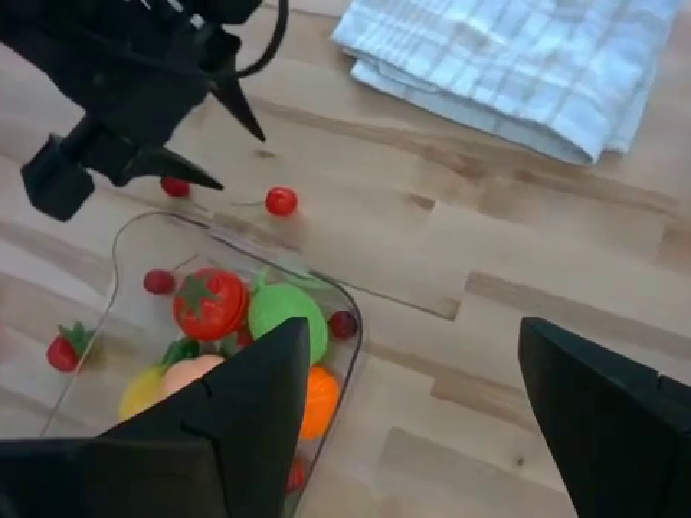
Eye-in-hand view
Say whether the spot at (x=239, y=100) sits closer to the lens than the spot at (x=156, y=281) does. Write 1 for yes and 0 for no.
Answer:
1
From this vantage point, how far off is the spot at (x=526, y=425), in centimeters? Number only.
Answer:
32.7
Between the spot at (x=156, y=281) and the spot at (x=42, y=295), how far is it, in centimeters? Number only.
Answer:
12.0
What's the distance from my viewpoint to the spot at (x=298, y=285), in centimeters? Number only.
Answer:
38.2
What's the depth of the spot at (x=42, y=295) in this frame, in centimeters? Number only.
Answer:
42.8
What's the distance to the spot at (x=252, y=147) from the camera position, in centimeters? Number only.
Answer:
41.7
